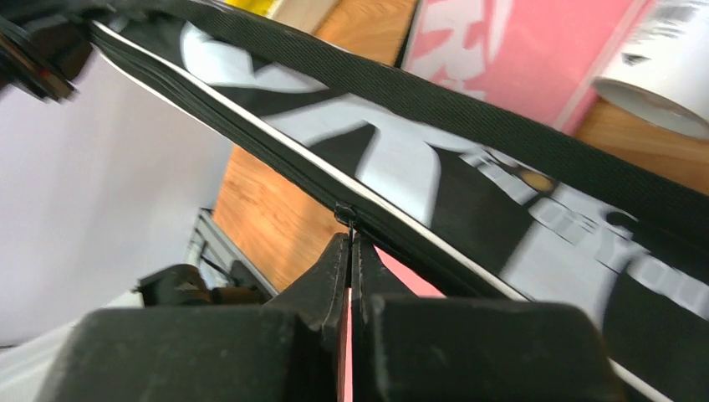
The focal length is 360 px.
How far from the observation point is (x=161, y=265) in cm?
73.4

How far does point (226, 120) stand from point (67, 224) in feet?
2.037

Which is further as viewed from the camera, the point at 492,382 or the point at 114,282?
the point at 114,282

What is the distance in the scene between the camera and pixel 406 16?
399 mm

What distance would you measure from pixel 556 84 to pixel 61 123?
68.2 cm

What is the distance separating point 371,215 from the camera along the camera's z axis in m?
0.135

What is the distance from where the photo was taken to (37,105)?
1.771ft

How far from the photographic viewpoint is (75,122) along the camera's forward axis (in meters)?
0.574

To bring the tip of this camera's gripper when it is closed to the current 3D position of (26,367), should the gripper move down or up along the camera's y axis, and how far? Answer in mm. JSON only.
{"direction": "down", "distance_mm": 152}

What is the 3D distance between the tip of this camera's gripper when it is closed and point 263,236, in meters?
0.418

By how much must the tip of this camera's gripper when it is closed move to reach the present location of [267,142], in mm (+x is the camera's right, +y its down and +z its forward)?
(-31, -43, 8)

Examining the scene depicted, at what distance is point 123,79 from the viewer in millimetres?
591

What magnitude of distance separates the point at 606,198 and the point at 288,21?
0.444m

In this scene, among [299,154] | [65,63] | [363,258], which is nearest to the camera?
[363,258]

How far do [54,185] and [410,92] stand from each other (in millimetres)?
656

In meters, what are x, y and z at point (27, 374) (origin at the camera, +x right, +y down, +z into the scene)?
(-0.326, 0.177, 0.359)

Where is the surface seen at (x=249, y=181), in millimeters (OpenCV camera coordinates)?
(-172, -30, 610)

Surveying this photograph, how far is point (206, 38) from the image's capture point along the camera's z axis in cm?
21.7

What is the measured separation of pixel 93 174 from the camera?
2.004 ft

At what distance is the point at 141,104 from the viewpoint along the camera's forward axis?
61.9cm

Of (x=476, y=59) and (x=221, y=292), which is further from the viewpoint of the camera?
(x=221, y=292)

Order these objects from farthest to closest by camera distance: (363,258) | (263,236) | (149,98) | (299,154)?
(149,98) > (263,236) > (299,154) > (363,258)

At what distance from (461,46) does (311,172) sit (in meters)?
0.237

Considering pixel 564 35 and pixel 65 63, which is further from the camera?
pixel 65 63

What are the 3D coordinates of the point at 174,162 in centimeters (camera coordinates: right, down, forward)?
(-33.7, -6.9, 68.2)

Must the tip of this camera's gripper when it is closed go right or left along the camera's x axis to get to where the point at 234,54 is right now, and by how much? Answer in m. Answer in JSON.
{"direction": "left", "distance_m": 0.061}

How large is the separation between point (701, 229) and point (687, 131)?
81 mm
